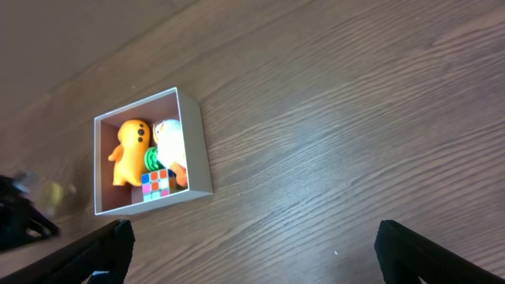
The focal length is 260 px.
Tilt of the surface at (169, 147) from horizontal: 8°
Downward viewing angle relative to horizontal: 67°
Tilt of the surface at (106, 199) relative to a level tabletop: 88°
